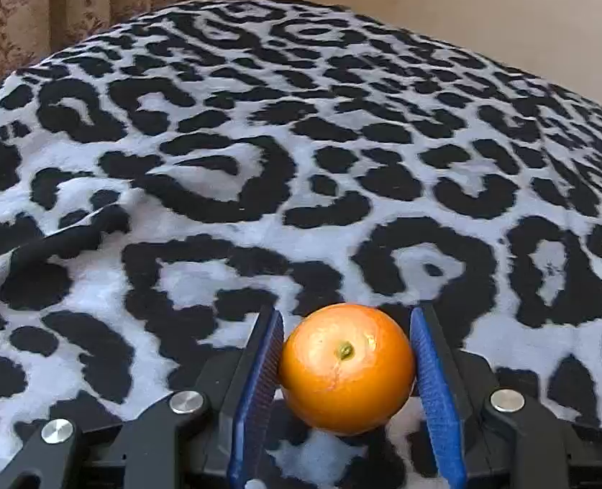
Please report the distance between the lens and the surface at column 473, row 155. Use cm.
=> 26.5 cm
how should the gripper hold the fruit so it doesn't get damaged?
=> gently, without squeezing hard
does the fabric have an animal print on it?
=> yes, it has a black and white leopard-style print.
In three-dimensional space, how far apart are the bed located at column 278, row 176 and the surface at column 511, row 400? Use cm.
=> 16.8 cm
Please estimate how far the surface at column 180, row 144 lies from the surface at column 553, row 63. Use cm.
=> 105.9 cm
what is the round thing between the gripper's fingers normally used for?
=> eating, or making juice
Compute the depth of the bed located at column 278, row 176 in camera coordinates. Use cm.
=> 22.1 cm
